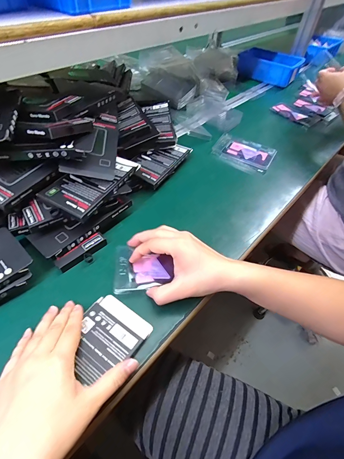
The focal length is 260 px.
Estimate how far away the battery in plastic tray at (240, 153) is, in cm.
56.8
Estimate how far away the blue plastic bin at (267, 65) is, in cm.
90.6
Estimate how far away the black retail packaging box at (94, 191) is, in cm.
38.4
